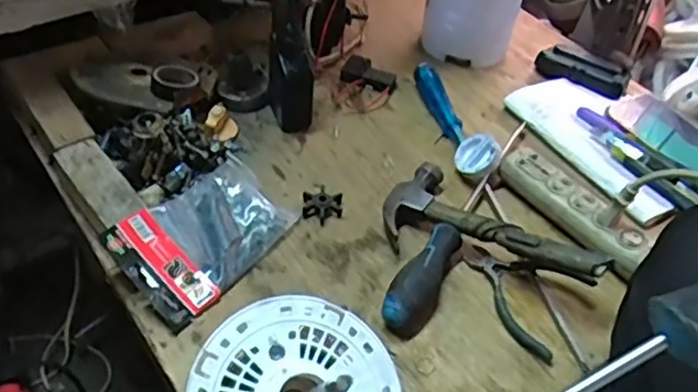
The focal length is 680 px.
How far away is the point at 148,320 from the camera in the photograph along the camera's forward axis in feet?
1.792

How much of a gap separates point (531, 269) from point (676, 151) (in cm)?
33.4

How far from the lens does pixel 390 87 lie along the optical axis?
0.788 m

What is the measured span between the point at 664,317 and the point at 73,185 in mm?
511

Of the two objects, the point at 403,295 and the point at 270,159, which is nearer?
the point at 403,295

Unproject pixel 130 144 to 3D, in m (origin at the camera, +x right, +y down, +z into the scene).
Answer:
(-0.206, -0.048, 0.644)

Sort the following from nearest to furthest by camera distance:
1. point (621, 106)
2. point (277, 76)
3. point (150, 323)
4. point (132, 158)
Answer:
point (150, 323)
point (132, 158)
point (277, 76)
point (621, 106)

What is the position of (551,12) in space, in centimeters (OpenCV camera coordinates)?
(28.7, -26.0, 97.0)

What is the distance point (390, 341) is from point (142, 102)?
0.327 m

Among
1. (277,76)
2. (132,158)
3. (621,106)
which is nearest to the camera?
(132,158)

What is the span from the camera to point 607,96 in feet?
2.616

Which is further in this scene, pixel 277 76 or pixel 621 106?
pixel 621 106

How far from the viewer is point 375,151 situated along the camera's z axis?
2.337 feet

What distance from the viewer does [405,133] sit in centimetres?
74.6

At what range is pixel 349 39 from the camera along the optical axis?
0.867 m

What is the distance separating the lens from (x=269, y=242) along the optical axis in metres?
0.605

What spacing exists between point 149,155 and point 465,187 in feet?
1.014

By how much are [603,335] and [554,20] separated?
0.562 meters

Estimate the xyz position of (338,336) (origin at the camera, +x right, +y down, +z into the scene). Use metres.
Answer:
(-0.006, 0.081, 0.395)

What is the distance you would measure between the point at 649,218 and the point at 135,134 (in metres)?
0.508

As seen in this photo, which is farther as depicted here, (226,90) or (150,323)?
(226,90)

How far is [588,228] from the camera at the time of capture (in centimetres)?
63.0

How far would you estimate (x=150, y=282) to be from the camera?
549mm
